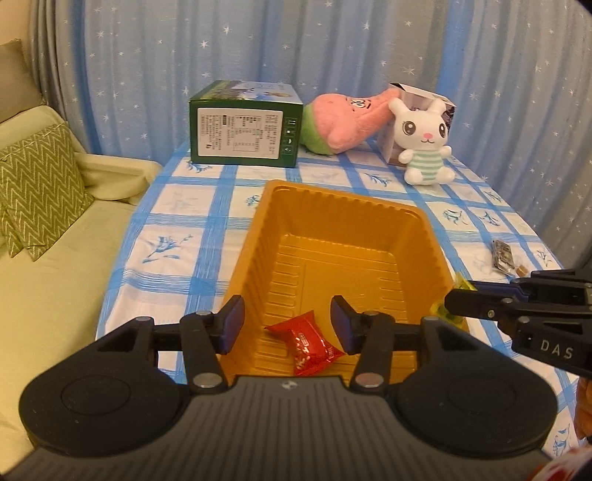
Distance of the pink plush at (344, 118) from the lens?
52.7 cm.
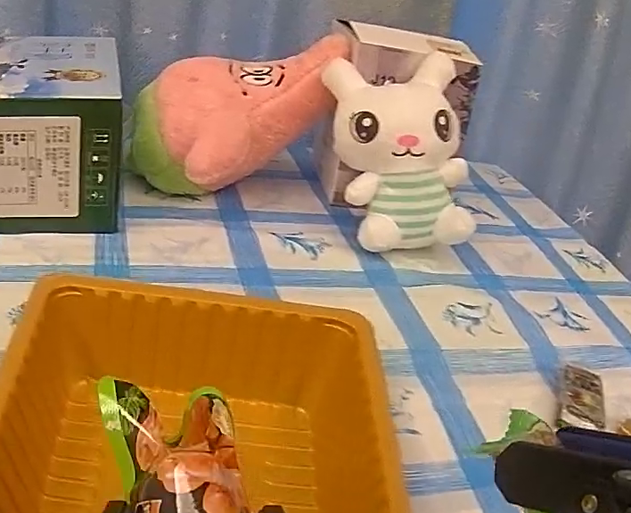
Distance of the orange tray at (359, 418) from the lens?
36.8 cm.
